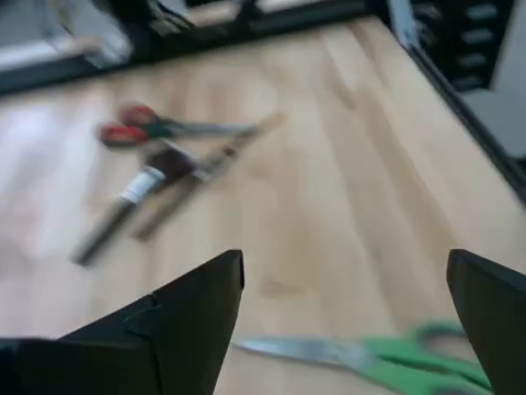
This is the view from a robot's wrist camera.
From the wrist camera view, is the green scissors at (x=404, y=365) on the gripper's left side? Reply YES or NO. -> NO
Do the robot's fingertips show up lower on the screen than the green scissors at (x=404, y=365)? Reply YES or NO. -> NO
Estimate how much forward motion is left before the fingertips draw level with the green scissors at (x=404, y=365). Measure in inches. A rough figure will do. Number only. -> 3
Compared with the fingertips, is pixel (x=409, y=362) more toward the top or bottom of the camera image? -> bottom
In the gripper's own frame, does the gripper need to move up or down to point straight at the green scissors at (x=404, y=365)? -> down
